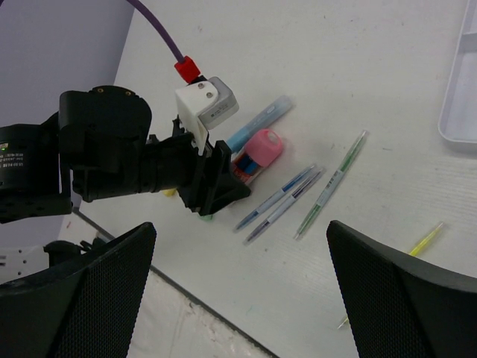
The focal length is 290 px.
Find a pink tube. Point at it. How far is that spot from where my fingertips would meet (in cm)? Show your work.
Where the fingertips would meet: at (241, 219), depth ≈ 14.9 cm
Pink tube: at (262, 148), depth ≈ 36.8 cm
Forward = object depth − fingertip depth = 36.8 − 14.9 = 21.9 cm
Right of the fingertips ≈ 2.4 cm
Down from the fingertips ≈ -6.3 cm
Total distance = √(forward² + right² + down²) = √(21.9² + 2.4² + (-6.3)²) = 22.9 cm
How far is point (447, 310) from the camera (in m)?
0.06
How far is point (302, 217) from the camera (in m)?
0.37
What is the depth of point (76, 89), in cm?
73.8
